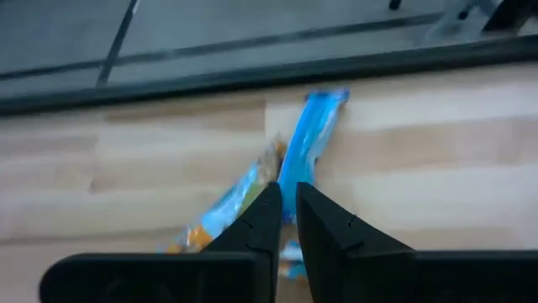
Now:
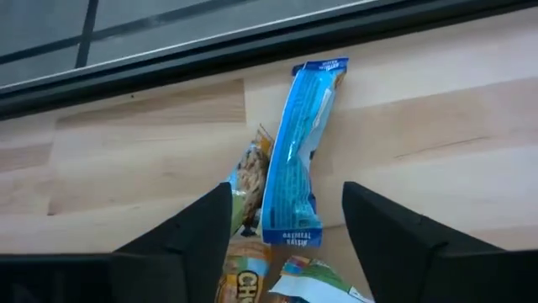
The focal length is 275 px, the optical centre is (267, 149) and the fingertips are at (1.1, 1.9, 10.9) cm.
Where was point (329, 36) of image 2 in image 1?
[335, 75]
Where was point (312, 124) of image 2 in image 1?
[317, 137]
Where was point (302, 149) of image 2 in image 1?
[308, 155]
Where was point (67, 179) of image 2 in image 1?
[110, 165]
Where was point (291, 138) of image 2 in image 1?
[301, 146]
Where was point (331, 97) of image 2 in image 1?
[334, 118]
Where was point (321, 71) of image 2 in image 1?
[328, 99]
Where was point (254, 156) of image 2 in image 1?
[271, 155]
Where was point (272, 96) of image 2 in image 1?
[285, 112]
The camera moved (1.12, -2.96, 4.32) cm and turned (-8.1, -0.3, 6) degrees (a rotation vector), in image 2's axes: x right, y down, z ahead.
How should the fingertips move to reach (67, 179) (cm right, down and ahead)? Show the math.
Same point in image 1: (110, 165)
Lens distortion: small
Without the rotation = (110, 165) rotated by (8.1, 0.3, -6) degrees = (113, 142)
Disparity in x = 113 − 67 = 46 px
Pixels from centre = 113 − 267 = -154 px
Depth = (focal length × move right − pixels from centre × move ahead) ÷ disparity = (275 × 1.12 − (-154) × 4.32) ÷ 46 = (308 − (-665.28)) ÷ 46 = 973.28 ÷ 46 = 21.2 cm
Right of the camera ≈ -15.6 cm
Down from the camera ≈ 2.4 cm
From the fingertips = (right, down, depth) − fingertips = (-15.6, 2.4, 21.2) − (1.1, 1.9, 10.9) = (-16.7, 0.5, 10.3) cm
Would the fingertips close on that exact spot? no
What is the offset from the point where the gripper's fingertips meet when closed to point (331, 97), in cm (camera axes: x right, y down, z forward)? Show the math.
Same point in image 1: (334, 118)
Lens distortion: small
Without the rotation = (334, 118) rotated by (8.1, 0.3, -6) degrees = (332, 71)
Disparity in y = 71 − 97 = -26 px
Pixels from centre = 71 − 149 = -78 px
Depth = (focal length × move down − pixels from centre × move ahead) ÷ disparity = (275 × (-2.96) − (-78) × 4.32) ÷ (-26) = (-814 − (-336.96)) ÷ (-26) = -477.04 ÷ (-26) = 18.3 cm
Right of the camera = (x − centre x) × depth ÷ focal length = (331 − 267) × 18.3 ÷ 275 = 4.3 cm
Down from the camera = (y − centre y) × depth ÷ focal length = (97 − 149) × 18.3 ÷ 275 = -3.5 cm
From the fingertips = (right, down, depth) − fingertips = (4.3, -3.5, 18.3) − (1.1, 1.9, 10.9) = (3.2, -5.4, 7.4) cm
Would the fingertips close on that exact spot? no
